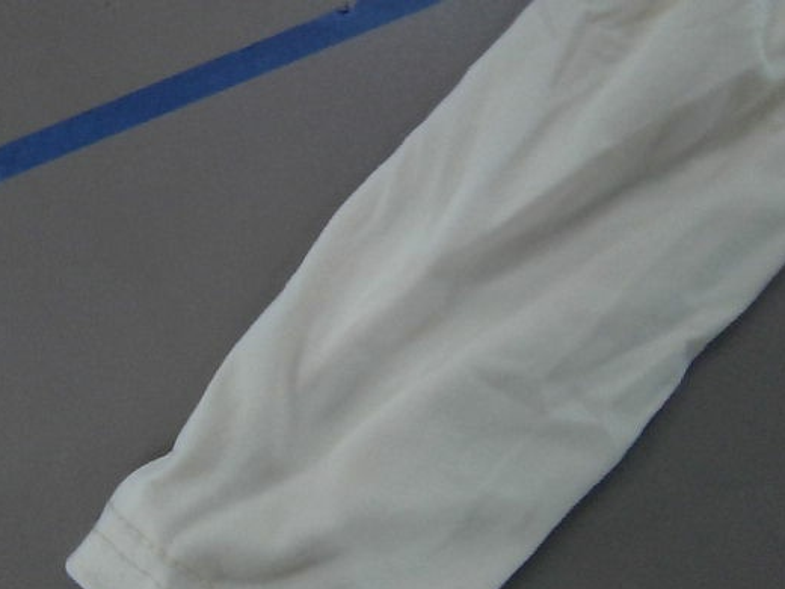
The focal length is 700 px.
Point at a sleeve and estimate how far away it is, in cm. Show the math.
Pixel: (480, 333)
Edges: (337, 212), (622, 452)
Span in the image = sqrt((622 - 337)**2 + (452 - 212)**2) = 373 px
Real span ~ 9.4 cm
Distance = focal length * real span / span in the image = 700 * 9.4 / 373 = 17.6 cm
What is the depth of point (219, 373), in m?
0.176
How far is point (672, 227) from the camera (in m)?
0.182
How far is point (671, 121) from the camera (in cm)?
18.4
